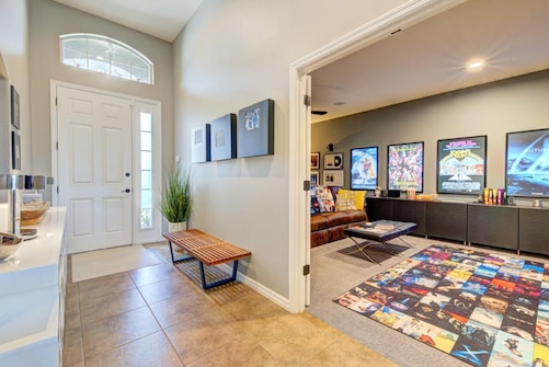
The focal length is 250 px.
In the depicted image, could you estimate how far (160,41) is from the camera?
4112mm

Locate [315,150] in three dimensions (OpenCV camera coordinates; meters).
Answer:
(1.12, -0.93, 6.86)

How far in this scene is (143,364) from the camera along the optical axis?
5.04 feet

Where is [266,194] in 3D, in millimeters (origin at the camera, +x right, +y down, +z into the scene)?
(-71, 94, 2308)

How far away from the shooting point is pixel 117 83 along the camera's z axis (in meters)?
3.73

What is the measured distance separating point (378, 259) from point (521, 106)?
3.10m

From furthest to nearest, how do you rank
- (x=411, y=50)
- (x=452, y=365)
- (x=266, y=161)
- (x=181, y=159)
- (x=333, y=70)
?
(x=181, y=159) → (x=333, y=70) → (x=411, y=50) → (x=266, y=161) → (x=452, y=365)

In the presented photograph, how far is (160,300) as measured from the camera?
226 centimetres

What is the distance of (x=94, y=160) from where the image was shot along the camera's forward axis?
3.59 meters

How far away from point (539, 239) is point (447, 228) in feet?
3.39

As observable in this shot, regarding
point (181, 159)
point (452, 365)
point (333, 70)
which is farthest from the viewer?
point (181, 159)

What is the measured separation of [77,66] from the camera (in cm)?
346

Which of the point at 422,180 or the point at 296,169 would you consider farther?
the point at 422,180

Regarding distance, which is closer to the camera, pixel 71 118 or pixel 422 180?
pixel 71 118

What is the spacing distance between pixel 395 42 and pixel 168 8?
299 centimetres

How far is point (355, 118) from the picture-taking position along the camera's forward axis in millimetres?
5803

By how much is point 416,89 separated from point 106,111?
195 inches

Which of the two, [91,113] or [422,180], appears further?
[422,180]

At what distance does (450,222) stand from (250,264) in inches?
136

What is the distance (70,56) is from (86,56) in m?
0.18

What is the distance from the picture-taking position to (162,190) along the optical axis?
165 inches

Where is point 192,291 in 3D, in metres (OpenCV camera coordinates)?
(-0.78, 1.03, 2.42)

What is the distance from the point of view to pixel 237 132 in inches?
104
